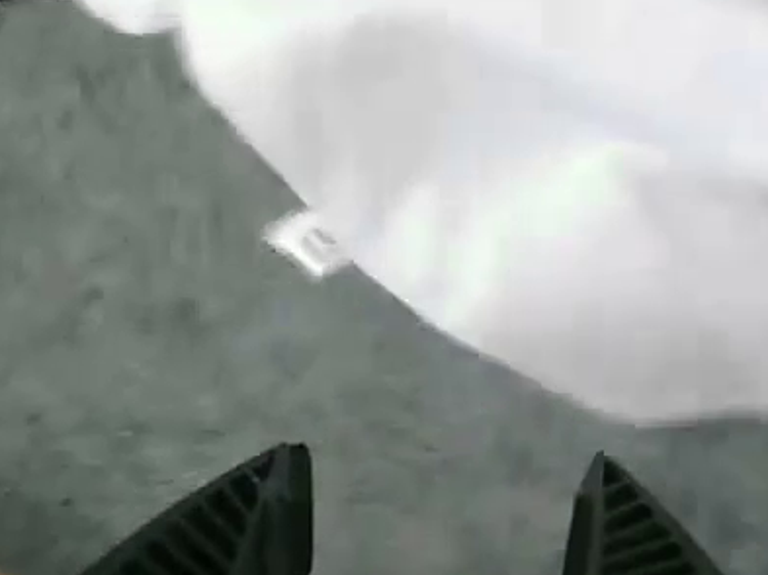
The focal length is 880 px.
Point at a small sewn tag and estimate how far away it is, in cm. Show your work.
Pixel: (296, 237)
Endpoints: (283, 217), (325, 276)
Size in pixels = √((325 − 283)² + (276 − 217)²) = 72 px
Physical size ≈ 1.5 cm
Distance from the camera = focal length × physical size / size in pixels = 880 × 1.5 / 72 = 18.3 cm
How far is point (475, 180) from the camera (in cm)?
16.3
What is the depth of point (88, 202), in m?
0.18
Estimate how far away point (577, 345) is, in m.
0.18
